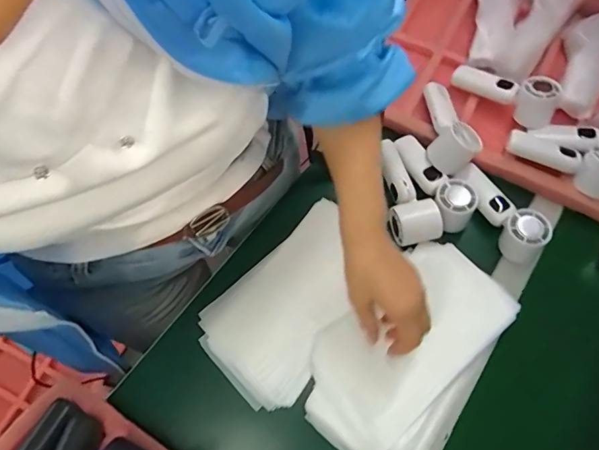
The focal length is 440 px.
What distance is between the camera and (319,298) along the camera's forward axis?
0.576 meters

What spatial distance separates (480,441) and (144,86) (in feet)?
1.750

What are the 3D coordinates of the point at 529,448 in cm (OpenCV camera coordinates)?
(26.2, 25.0, 49.6)

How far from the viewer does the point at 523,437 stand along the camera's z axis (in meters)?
0.500

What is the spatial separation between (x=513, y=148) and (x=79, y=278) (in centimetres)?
56.2

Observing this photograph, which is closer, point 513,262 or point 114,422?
point 114,422

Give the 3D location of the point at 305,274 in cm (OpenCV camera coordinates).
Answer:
(1.0, 6.4, 58.9)

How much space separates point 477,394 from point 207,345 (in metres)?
0.331

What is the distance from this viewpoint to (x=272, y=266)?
23.40 inches

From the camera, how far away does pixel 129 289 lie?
1.808ft

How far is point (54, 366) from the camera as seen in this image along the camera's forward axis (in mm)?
1274

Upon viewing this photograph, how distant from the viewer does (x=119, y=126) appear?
0.725ft

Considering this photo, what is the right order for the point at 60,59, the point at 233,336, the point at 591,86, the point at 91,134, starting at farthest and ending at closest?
the point at 591,86
the point at 233,336
the point at 91,134
the point at 60,59

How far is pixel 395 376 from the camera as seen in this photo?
1.722 feet

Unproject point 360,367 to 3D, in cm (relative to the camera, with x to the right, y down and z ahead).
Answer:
(7.4, 16.7, 53.1)

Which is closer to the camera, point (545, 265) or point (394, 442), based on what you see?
point (394, 442)

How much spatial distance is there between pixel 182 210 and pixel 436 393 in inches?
13.94

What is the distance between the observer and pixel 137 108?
0.220m

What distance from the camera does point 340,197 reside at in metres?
0.428

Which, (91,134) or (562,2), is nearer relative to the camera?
(91,134)

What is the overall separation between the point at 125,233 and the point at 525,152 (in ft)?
1.701

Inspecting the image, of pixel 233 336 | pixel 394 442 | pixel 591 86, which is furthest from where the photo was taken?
pixel 591 86

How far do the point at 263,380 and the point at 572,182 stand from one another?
19.33 inches
